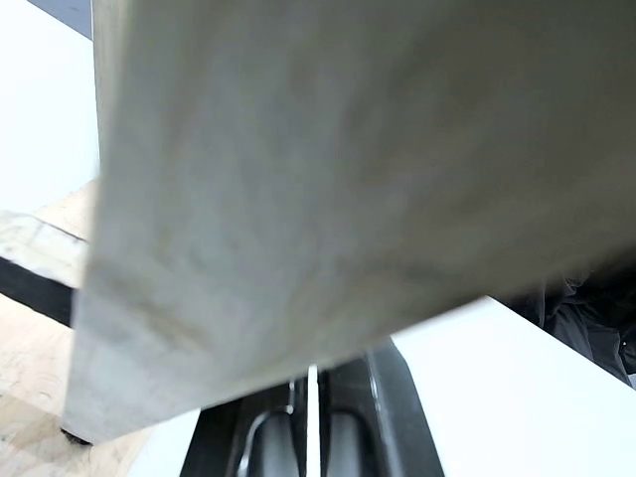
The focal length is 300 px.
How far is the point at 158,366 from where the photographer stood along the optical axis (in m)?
0.066

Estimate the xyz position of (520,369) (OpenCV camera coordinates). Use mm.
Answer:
(258, 139, 378)

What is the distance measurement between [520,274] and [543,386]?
45.4 centimetres

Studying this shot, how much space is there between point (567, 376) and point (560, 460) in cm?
15.2

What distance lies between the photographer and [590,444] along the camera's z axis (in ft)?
1.144

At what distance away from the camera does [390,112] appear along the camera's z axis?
0.111 feet

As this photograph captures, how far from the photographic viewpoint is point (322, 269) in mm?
43

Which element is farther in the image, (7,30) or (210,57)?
(7,30)

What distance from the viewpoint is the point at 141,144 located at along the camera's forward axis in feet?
0.120

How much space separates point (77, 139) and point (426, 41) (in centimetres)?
36.1

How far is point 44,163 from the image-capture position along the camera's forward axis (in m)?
0.255

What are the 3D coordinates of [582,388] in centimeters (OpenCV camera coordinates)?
(37.4, 18.1, 41.8)

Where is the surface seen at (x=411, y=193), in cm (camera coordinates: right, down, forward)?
(1.2, -0.8, 3.7)

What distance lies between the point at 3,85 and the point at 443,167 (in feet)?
1.428

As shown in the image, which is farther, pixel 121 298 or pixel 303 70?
pixel 121 298

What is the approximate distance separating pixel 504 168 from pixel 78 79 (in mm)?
466

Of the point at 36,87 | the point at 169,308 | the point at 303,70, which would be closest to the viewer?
the point at 303,70

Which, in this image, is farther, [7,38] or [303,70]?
[7,38]

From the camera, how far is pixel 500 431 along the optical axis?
0.298 metres

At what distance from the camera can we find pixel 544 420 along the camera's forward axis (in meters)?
0.338

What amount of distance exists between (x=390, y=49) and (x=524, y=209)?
0.023 meters

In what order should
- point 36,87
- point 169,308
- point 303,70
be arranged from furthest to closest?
point 36,87
point 169,308
point 303,70

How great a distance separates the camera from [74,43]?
0.383 metres
